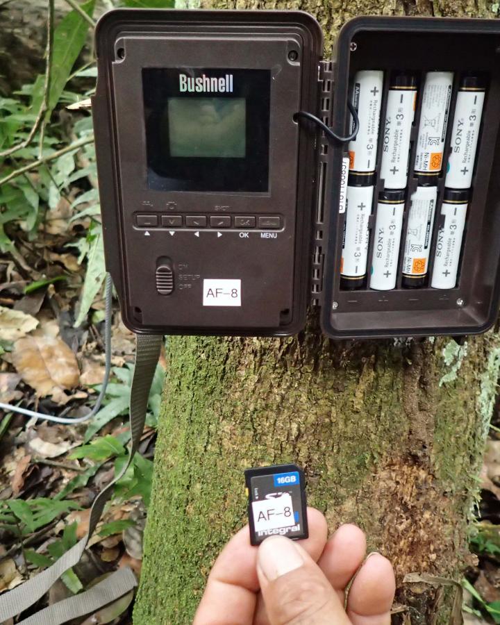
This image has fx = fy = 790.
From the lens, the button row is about 13.4 inches away.
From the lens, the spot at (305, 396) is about 14.8 inches away.
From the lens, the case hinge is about 13.3 inches away.
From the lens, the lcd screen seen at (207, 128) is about 13.1 inches away.
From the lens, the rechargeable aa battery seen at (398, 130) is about 13.5 inches away.
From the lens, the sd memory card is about 13.7 inches away.
